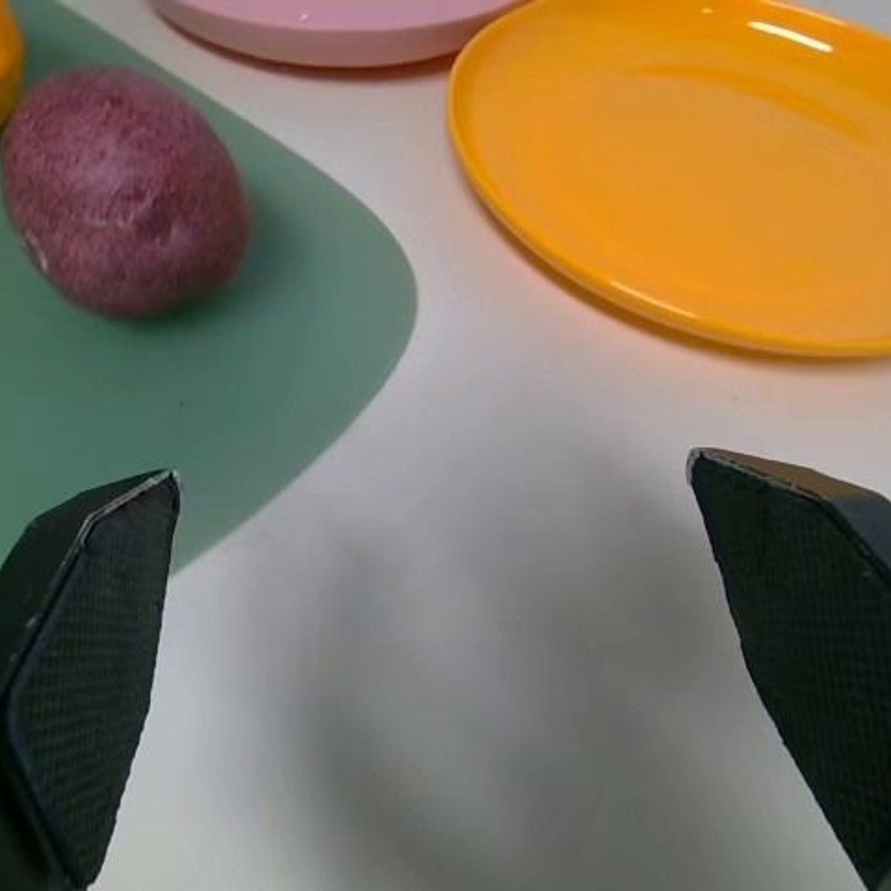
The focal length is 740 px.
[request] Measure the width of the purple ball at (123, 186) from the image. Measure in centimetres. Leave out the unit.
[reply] 5.4
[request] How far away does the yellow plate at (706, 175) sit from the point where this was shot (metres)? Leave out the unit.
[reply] 0.260
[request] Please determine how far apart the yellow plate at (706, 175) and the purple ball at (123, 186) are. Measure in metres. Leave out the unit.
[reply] 0.204
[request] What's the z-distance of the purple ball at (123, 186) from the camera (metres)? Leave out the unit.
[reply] 0.165
